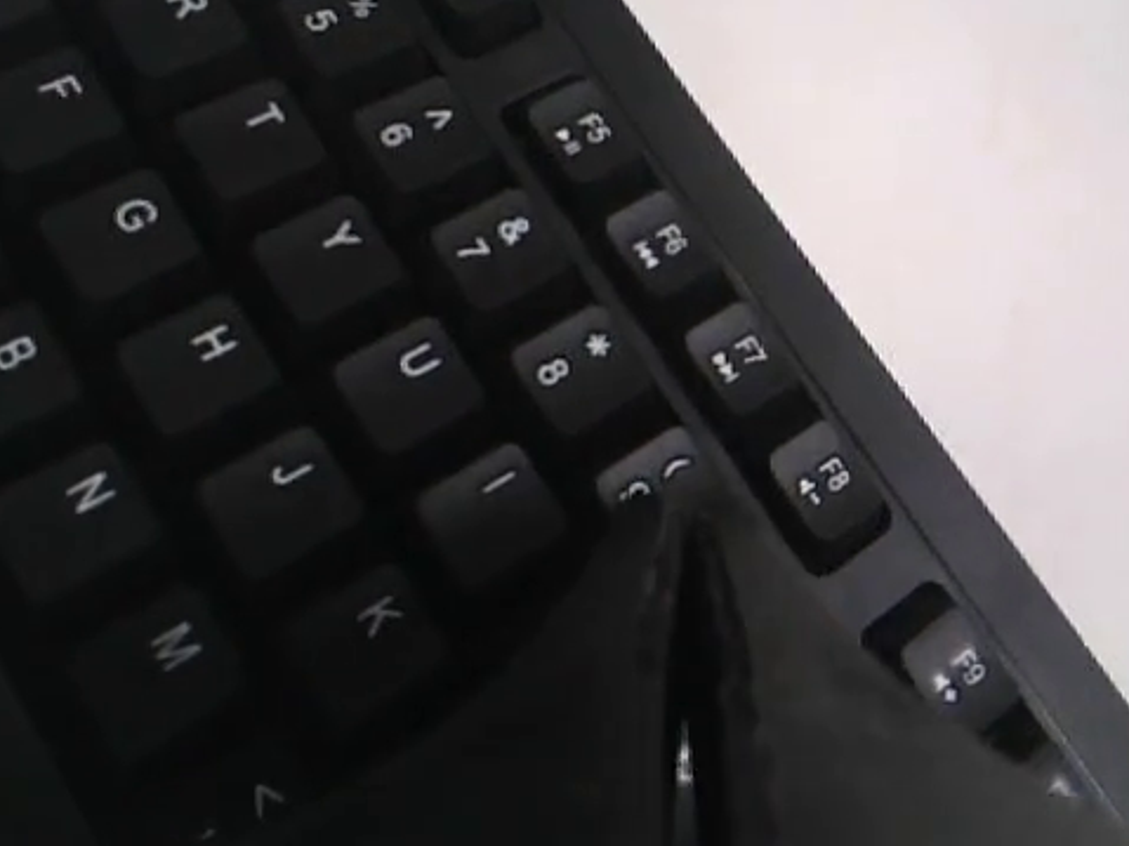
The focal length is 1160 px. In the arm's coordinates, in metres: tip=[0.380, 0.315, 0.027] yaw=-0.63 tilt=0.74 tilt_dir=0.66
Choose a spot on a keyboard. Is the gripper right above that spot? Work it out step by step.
Keyboard: at (347, 267)
Going straight down, the gripper lands at: (636, 651)
Offset right in the picture ≈ -0.038 m
Offset up in the picture ≈ 0.044 m
Picture right, in the arm's axes = (cos(yaw), sin(yaw)) = (cos(-0.63), sin(-0.63)) = (0.808, -0.589)
Picture up, in the arm's axes = (-sin(yaw), cos(yaw)) = (0.589, 0.808)
Move = offset right * picture right + offset up * picture up = -0.038 * (0.808, -0.589) + 0.044 * (0.589, 0.808) = (-0.005, 0.058) m
Goal = tip + move = (0.380, 0.315) + (-0.005, 0.058) = (0.375, 0.373) m
Distance to move = sqrt((-0.005)^2 + 0.058^2) = 0.058 m
Lined up (within 0.02 m)? 0.058 >= 0.02, so no
